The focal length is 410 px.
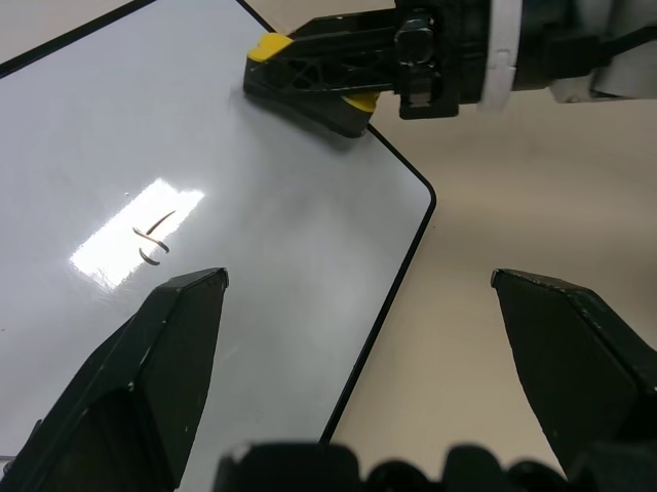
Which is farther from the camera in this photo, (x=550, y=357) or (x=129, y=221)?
(x=129, y=221)

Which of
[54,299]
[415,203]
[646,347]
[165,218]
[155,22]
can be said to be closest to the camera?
[646,347]

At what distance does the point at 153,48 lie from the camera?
192 millimetres

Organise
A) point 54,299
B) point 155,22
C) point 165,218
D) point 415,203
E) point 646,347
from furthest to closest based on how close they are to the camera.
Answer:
point 415,203, point 155,22, point 165,218, point 54,299, point 646,347

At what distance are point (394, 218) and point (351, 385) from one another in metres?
0.099

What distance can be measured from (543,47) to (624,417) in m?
0.138

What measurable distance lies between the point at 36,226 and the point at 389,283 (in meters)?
0.160

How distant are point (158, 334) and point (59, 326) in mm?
98

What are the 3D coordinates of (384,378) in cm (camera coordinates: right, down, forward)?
(2.8, 6.5, 20.0)

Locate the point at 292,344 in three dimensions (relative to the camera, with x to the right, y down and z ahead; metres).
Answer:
(-0.016, 0.043, 0.181)

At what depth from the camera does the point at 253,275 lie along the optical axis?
0.181 m

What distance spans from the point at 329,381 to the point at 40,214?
0.134 m

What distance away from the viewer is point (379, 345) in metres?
0.210

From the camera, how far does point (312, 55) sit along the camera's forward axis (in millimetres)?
169

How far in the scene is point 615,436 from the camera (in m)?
0.063

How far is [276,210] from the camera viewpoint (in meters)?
0.198

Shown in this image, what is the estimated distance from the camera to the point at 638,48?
14.0cm

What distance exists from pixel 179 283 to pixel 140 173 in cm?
10.4

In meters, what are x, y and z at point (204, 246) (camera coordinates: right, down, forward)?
(-0.053, -0.001, 0.174)

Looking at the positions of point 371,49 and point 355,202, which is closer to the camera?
point 371,49

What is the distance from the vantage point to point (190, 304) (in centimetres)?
7.9

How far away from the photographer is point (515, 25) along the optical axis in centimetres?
14.5
